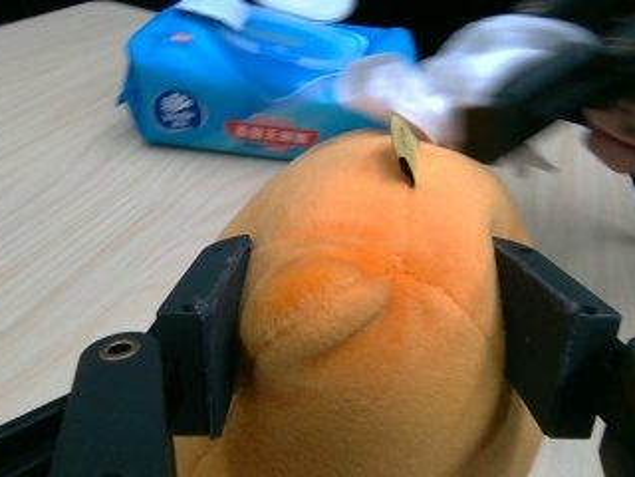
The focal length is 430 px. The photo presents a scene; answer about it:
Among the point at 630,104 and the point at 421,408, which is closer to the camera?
the point at 421,408

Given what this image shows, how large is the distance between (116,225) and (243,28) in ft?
0.51

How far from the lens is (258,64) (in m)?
0.27

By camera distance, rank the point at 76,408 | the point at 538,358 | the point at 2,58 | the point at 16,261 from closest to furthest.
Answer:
the point at 76,408
the point at 538,358
the point at 16,261
the point at 2,58

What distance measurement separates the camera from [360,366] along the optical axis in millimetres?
73

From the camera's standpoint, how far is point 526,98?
4.68 inches

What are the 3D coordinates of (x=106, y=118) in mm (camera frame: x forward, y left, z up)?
(330, 160, 91)

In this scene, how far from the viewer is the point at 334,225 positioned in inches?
3.99

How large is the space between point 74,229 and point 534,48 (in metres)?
0.24

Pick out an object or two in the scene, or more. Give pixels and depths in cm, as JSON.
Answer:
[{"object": "small tan tag", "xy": [403, 150], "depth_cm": 9.2}]

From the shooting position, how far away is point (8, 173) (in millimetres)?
273

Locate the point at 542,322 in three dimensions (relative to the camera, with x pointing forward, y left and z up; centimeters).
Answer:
(7.4, -3.9, -1.5)

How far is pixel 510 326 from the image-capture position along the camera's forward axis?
8.3cm

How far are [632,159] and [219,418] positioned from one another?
205 millimetres

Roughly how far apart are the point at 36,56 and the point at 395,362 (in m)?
0.46

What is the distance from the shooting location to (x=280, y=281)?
0.256ft

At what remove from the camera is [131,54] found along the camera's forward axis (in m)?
0.27

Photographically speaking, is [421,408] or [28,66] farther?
[28,66]
